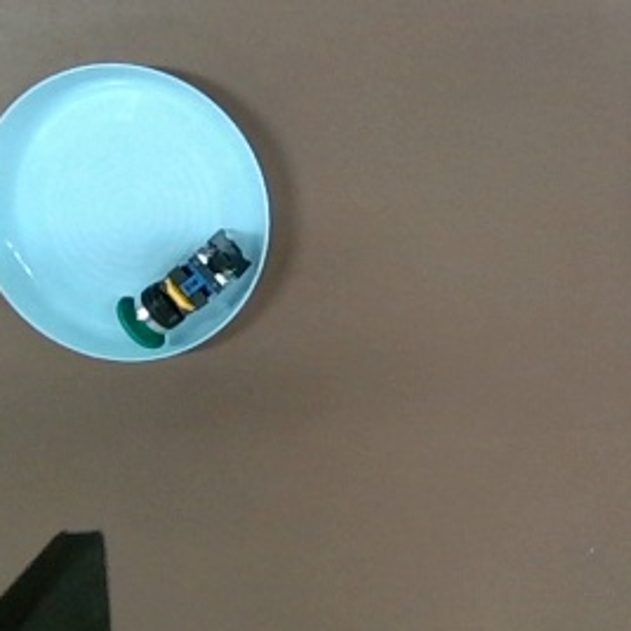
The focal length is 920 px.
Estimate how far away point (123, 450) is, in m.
0.60
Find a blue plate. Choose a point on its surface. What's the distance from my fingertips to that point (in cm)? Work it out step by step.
Where the fingertips would meet: at (383, 543), depth ~ 16.4 cm
Blue plate: at (111, 170), depth ~ 57.0 cm
Ahead = object depth - fingertip depth = 57.0 - 16.4 = 40.6 cm
Right of the fingertips ~ -19.5 cm
Down from the fingertips ~ -8.0 cm
Total distance = sqrt(ahead**2 + right**2 + down**2) = sqrt(40.6**2 + (-19.5)**2 + (-8.0)**2) = 45.7 cm
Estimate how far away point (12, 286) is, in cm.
57.5
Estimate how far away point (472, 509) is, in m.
0.59
